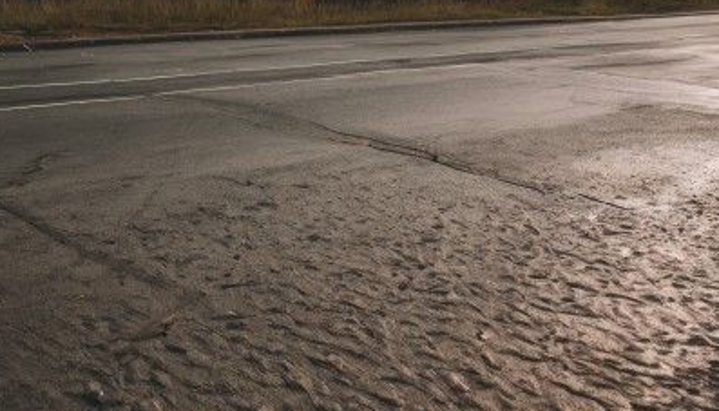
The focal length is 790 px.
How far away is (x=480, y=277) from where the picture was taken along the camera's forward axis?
2966mm

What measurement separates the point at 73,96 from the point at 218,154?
318 centimetres

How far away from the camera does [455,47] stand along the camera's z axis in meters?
14.1

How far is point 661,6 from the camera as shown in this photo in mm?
36279

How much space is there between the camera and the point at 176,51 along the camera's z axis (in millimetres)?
12841

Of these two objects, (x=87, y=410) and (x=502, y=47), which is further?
(x=502, y=47)

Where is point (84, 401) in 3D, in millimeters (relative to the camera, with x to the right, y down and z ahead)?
(-703, 500, 1968)

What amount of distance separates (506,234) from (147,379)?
6.21 ft

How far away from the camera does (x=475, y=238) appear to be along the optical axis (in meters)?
3.44

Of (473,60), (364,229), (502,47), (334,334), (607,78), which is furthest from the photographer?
(502,47)

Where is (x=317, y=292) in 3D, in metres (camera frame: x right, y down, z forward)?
(-0.15, 0.31, 2.76)

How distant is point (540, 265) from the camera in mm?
3130

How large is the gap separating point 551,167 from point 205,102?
360 centimetres

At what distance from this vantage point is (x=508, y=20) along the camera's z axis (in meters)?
22.4

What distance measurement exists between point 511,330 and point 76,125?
4.48 meters

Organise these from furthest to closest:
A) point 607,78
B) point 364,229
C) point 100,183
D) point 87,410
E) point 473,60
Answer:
point 473,60 > point 607,78 > point 100,183 > point 364,229 > point 87,410

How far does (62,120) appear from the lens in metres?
6.20

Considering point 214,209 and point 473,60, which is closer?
point 214,209

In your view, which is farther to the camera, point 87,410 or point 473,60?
point 473,60

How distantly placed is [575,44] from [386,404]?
14279 mm

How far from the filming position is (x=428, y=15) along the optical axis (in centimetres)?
2228

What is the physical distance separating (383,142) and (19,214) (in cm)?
265

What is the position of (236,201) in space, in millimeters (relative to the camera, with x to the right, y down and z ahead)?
(-618, -18, 3937)
